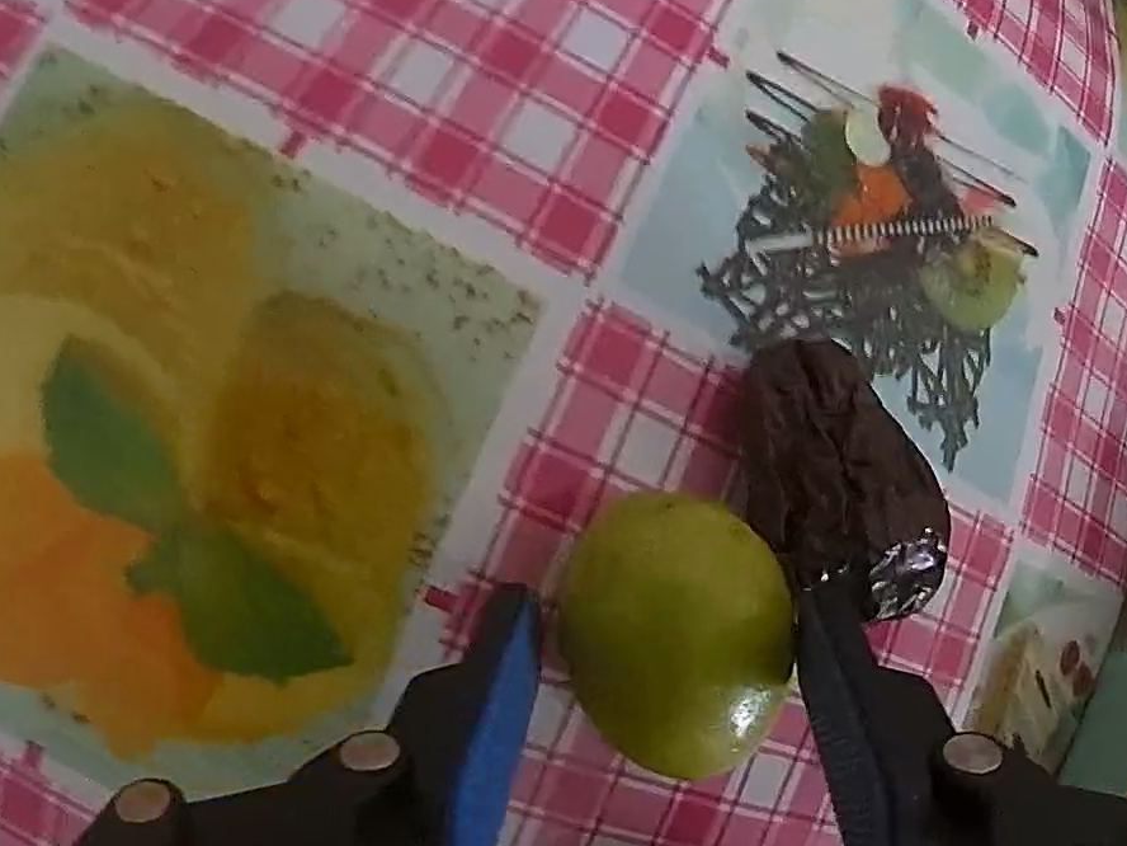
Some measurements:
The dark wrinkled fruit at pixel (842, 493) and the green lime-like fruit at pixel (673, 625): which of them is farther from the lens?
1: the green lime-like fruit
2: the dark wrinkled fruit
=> 2
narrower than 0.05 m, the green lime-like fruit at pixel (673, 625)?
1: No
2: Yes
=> 2
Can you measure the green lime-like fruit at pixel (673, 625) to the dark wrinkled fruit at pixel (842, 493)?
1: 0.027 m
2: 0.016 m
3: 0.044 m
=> 3
